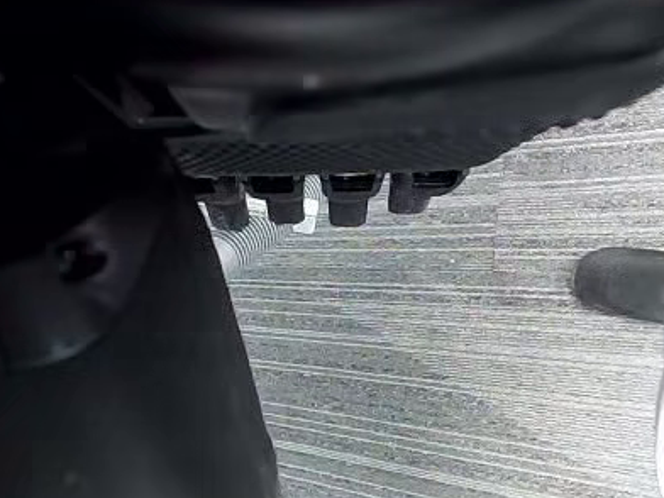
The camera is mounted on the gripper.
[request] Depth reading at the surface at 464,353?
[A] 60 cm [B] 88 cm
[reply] A
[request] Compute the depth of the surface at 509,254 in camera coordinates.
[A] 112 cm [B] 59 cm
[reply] B
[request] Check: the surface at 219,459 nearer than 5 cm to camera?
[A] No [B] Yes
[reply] A
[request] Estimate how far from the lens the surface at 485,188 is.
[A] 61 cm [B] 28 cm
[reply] A
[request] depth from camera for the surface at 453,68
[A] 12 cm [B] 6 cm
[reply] B
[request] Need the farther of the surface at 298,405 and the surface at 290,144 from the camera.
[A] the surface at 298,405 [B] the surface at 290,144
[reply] A
